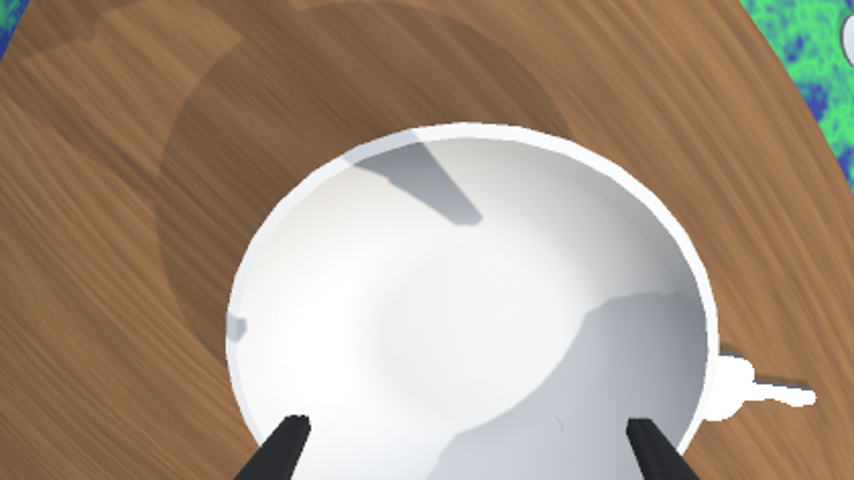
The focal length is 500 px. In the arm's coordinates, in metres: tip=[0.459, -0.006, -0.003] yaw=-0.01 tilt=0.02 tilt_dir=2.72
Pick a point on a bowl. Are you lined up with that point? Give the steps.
Bowl: at (472, 336)
Spot straight below the gripper: (471, 343)
Gap right in the picture ≈ 0.001 m
Gap up in the picture ≈ 0.003 m
Picture right, in the arm's axes = (cos(yaw), sin(yaw)) = (cos(-0.01), sin(-0.01)) = (1.000, -0.010)
Picture up, in the arm's axes = (-sin(yaw), cos(yaw)) = (0.010, 1.000)
Move = gap right × picture right + gap up × picture up = 0.001 × (1.000, -0.010) + 0.003 × (0.010, 1.000) = (0.001, 0.003) m
Target = tip + move = (0.459, -0.006) + (0.001, 0.003) = (0.460, -0.003) m
Distance to move = √(0.001² + 0.003²) = 0.003 m
Lined up (within 0.02 m)? 0.003 < 0.02, so yes
